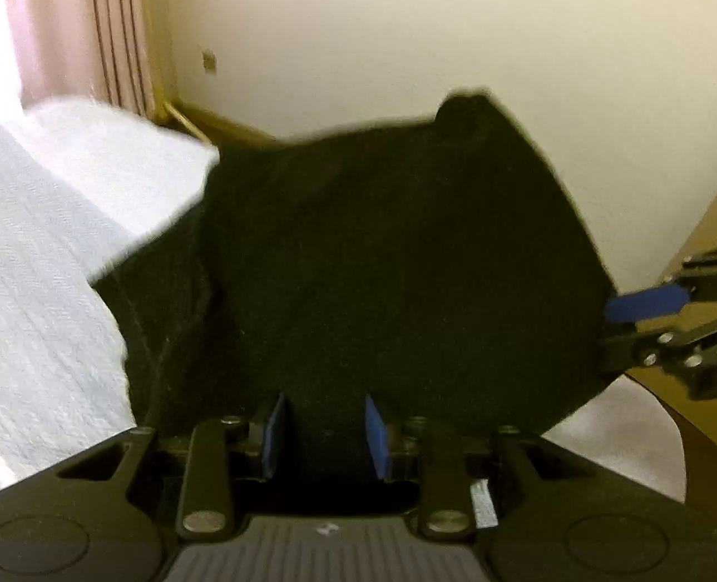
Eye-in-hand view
- greater camera distance (point (83, 507), point (676, 154)): point (676, 154)
- measured distance point (599, 238) to point (83, 507) (inches): 54
- point (567, 164) distance from viewpoint (inches): 43
- estimated 3D distance, point (452, 536) to point (213, 441) (inches): 2
